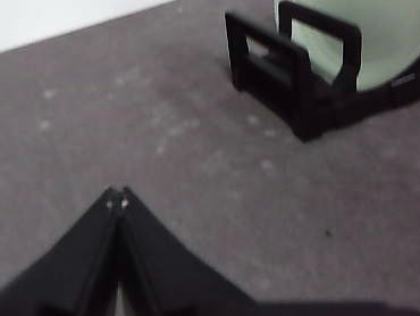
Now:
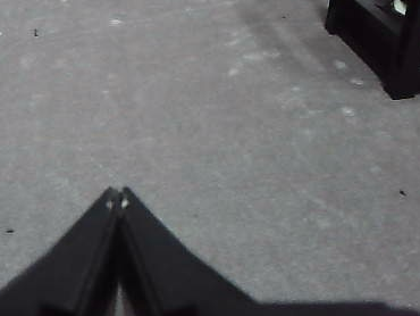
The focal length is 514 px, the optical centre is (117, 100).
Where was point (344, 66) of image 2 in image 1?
[256, 120]
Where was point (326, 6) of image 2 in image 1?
[229, 66]
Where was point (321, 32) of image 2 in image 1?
[231, 91]
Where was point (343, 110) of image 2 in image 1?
[263, 165]
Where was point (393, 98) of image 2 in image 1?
[304, 141]
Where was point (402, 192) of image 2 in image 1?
[328, 233]
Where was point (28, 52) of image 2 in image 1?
out of view
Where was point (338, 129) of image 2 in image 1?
[262, 184]
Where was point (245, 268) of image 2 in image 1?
out of view
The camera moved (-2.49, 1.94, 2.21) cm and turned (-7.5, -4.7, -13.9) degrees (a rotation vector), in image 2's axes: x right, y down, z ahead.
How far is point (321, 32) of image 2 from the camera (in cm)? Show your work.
In image 1: (231, 91)
Lens distortion: small
With the camera's turn undone = (231, 91) rotated by (7.5, 4.7, 13.9) degrees = (284, 57)
Shift in x = 284 - 321 = -37 px
Pixels from centre = 284 - 117 = 167 px
Depth = (focal length · move right - pixels from centre · move ahead) / shift = (514 · (-2.49) - 167 · 2.21) / (-37) = (-1279.86 - 369.07) / (-37) = -1648.93 / (-37) = 44.6 cm
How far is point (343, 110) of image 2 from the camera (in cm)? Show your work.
In image 1: (263, 165)
Lens distortion: small
With the camera's turn undone = (263, 165) rotated by (7.5, 4.7, 13.9) degrees = (295, 137)
Shift in x = 295 - 343 = -48 px
Pixels from centre = 295 - 117 = 178 px
Depth = (focal length · move right - pixels from centre · move ahead) / shift = (514 · (-2.49) - 178 · 2.21) / (-48) = (-1279.86 - 393.38) / (-48) = -1673.24 / (-48) = 34.9 cm
